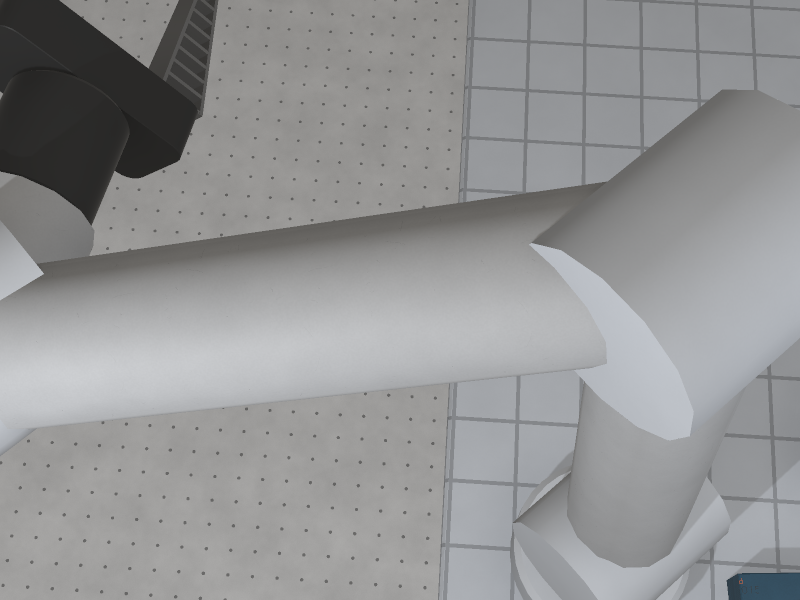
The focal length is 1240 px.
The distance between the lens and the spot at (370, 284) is 0.426 metres.
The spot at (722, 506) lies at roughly 0.689 metres from the camera.
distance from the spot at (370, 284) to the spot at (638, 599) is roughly 0.334 metres
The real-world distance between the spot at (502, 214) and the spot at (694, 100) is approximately 0.546 metres.
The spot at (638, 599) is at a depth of 0.678 metres.
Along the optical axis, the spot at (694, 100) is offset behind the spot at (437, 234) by 0.499 metres.
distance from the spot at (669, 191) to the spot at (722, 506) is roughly 0.339 metres
